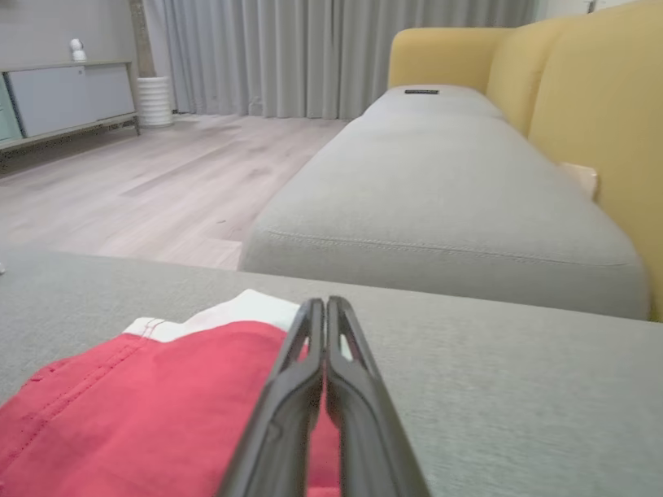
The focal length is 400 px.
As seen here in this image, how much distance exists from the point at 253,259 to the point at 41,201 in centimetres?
157.2

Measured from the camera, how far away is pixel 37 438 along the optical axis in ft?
0.470

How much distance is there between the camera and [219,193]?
69.17 inches

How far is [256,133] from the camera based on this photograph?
3.009 m

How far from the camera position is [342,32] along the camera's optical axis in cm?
342.2

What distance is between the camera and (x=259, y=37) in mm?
3536

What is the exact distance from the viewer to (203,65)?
147.30 inches

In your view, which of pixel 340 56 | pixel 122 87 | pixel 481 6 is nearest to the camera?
pixel 122 87

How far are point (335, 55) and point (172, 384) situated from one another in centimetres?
374.6

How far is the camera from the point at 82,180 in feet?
6.315

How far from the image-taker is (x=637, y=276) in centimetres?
50.9

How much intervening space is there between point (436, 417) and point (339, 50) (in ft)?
12.164

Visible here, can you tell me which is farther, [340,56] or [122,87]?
[340,56]

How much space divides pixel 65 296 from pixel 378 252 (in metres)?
0.355

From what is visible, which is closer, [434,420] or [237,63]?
[434,420]

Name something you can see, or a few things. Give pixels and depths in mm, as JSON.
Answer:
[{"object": "long grey sofa seat", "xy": [441, 198], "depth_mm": 610}, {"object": "folded garment", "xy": [124, 425], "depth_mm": 152}]

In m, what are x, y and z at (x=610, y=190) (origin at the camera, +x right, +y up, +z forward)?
(0.488, 0.101, 0.714)

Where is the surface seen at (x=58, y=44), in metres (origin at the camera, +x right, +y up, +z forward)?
(-1.780, 1.332, 2.605)
